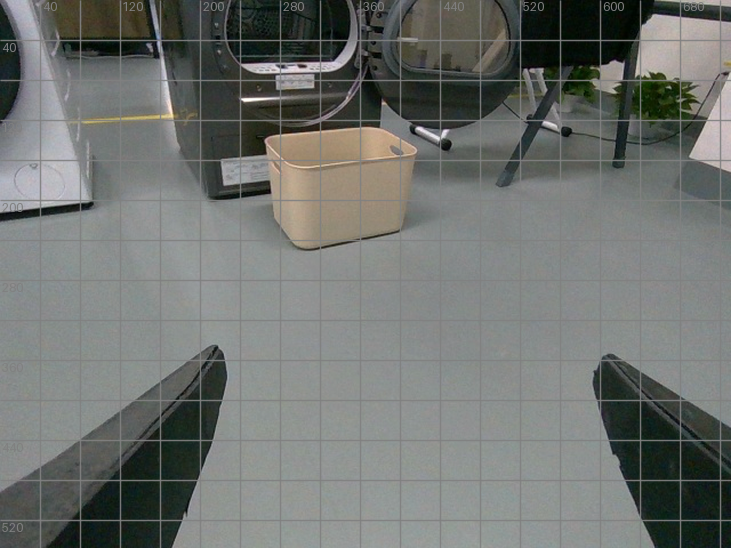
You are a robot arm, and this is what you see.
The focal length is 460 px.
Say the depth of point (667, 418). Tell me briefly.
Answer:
Close to 78 mm.
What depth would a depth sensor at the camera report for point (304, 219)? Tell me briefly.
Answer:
The depth is 1171 mm.
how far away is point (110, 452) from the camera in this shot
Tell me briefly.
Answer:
Estimated at 67 mm.
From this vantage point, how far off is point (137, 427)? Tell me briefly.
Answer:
Roughly 72 mm from the viewpoint.
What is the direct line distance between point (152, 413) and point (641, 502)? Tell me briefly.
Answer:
Around 92 mm, point to point.
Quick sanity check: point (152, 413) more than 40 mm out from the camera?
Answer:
yes
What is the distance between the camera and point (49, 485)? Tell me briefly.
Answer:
I'd estimate 61 mm.
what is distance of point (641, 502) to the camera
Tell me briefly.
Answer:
Point (641, 502) sits about 87 mm away.
